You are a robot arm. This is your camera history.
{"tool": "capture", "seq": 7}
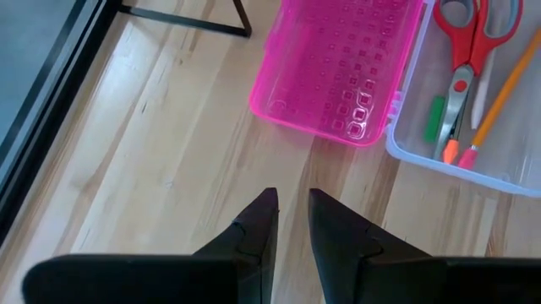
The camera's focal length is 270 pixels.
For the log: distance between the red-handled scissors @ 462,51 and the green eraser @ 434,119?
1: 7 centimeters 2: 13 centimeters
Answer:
1
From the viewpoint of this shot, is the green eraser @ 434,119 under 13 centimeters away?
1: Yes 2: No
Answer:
2
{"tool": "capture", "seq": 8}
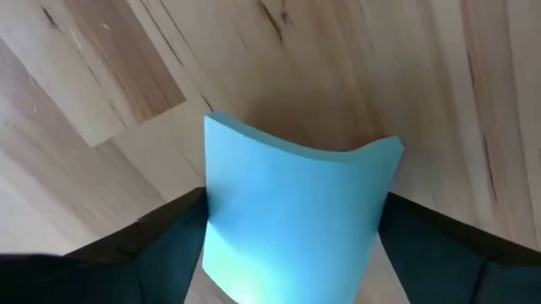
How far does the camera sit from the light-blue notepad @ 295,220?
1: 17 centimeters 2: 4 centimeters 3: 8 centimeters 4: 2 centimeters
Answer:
3
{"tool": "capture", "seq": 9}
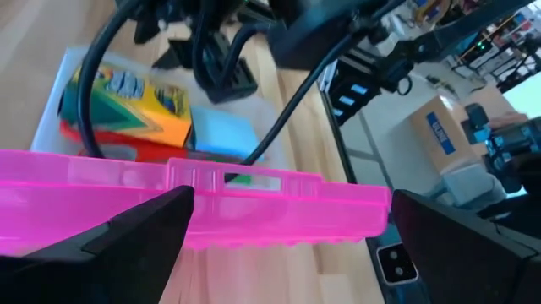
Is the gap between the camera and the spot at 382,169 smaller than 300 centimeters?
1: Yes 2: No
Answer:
1
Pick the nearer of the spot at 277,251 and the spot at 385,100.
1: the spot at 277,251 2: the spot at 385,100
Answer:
1
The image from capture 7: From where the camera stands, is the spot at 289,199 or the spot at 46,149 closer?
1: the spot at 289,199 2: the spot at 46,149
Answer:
1
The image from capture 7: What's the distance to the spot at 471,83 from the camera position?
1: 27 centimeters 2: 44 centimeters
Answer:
1
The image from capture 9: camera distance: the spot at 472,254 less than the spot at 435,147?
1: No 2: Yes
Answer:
2
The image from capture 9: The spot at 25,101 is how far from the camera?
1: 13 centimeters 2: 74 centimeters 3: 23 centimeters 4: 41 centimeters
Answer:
3
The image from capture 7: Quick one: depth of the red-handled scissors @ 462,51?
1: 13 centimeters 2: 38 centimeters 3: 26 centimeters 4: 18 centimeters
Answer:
3
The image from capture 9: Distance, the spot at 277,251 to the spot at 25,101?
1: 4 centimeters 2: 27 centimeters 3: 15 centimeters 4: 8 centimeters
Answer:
2
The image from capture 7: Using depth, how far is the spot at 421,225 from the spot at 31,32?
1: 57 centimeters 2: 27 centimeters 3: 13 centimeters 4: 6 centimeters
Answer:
1
